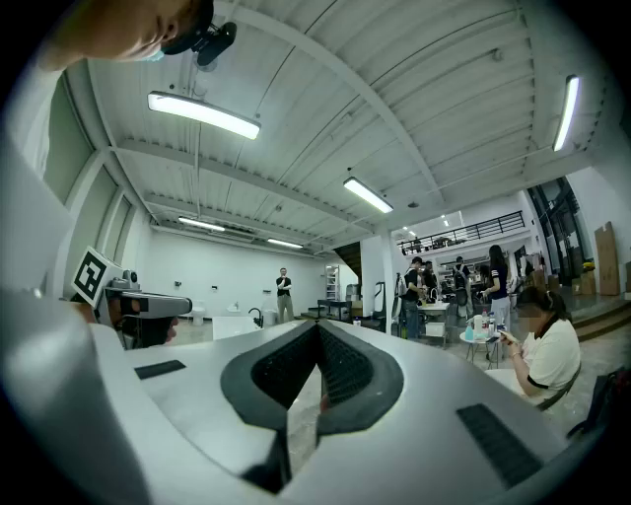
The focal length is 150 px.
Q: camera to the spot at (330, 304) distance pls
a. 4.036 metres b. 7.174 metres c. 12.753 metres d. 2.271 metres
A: a.
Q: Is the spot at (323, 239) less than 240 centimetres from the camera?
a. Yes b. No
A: b.
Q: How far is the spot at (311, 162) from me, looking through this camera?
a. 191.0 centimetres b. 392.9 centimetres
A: a.
